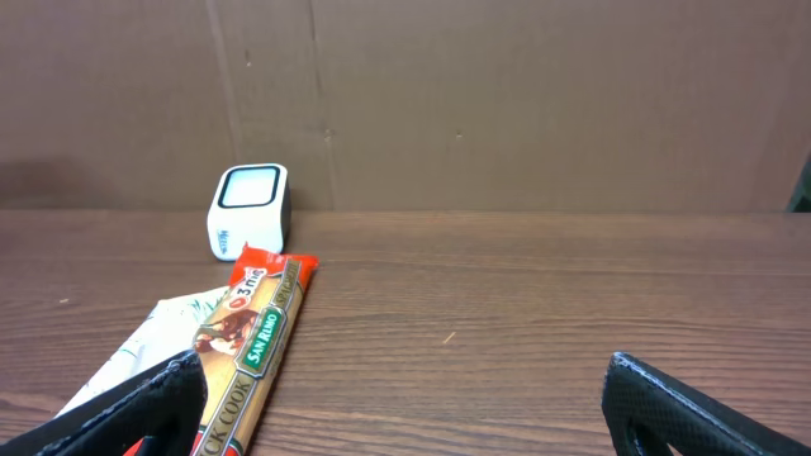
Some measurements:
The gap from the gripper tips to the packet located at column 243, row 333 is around 27.7 cm.
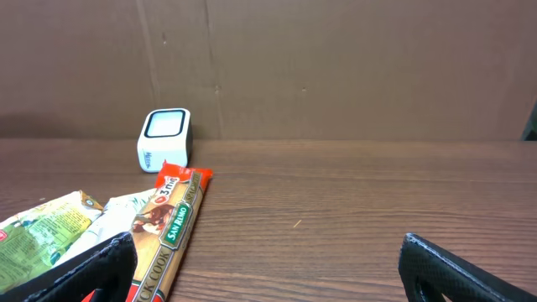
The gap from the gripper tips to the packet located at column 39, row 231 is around 30.2 cm.
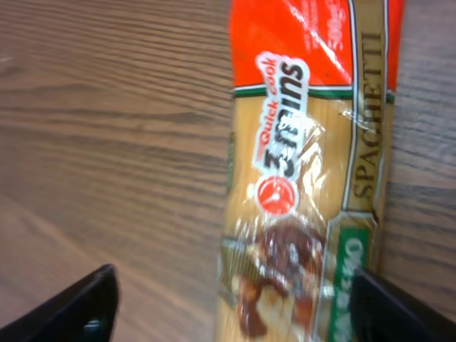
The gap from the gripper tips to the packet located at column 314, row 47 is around 9.8 cm.
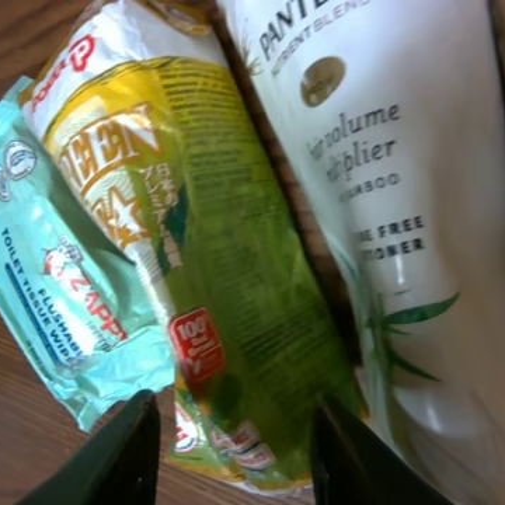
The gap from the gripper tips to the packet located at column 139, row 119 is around 6.8 cm.
